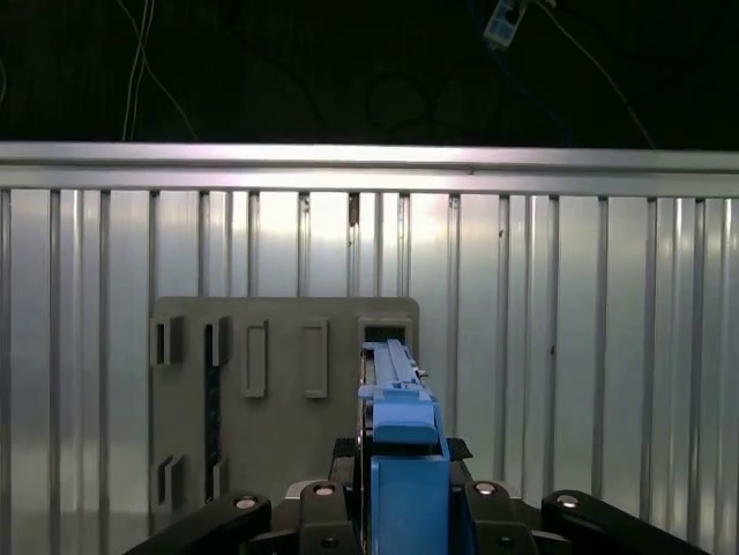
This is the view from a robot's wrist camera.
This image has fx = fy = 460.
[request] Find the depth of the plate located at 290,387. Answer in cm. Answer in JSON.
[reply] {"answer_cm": 35.7}
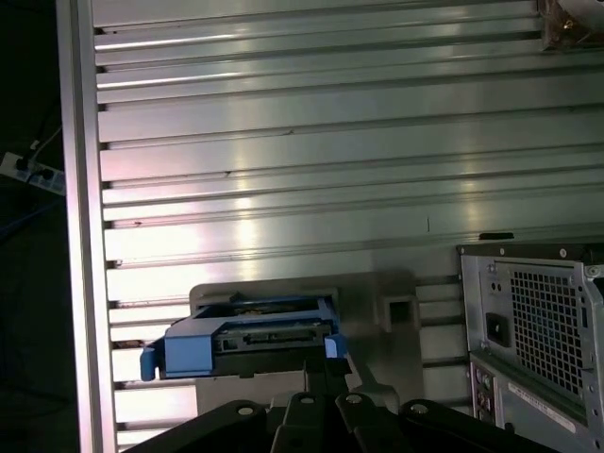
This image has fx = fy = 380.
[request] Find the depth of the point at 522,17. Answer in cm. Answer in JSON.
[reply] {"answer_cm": 37.8}
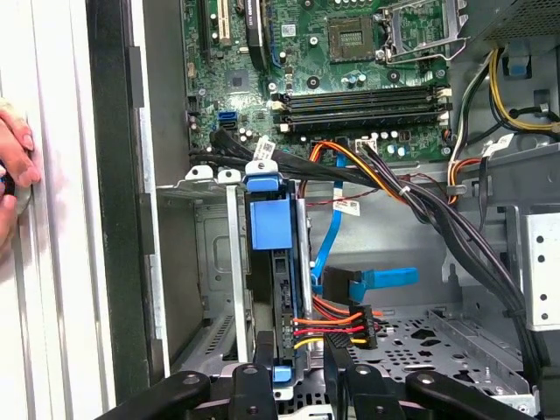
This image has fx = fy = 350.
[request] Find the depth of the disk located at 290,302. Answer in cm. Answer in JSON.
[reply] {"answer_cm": 19.4}
